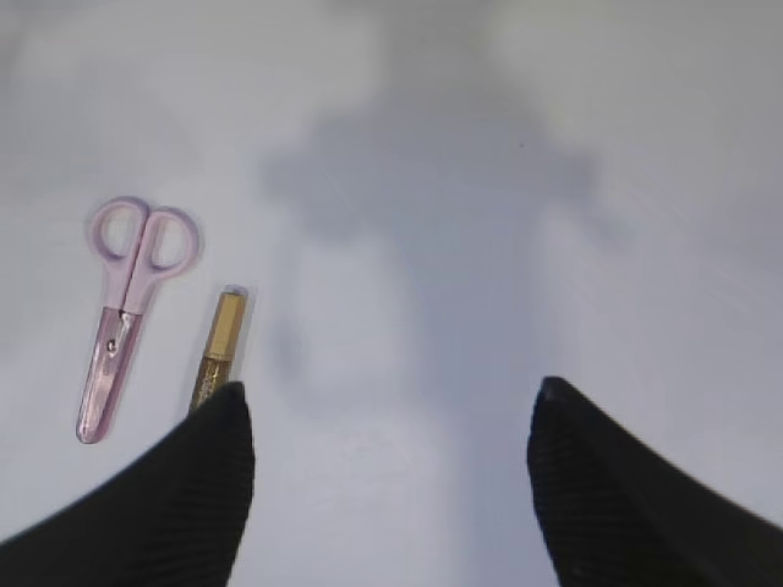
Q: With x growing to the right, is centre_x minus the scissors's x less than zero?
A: no
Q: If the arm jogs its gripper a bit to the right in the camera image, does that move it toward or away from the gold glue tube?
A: away from
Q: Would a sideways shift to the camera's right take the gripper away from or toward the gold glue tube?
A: away from
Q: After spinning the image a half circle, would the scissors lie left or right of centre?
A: right
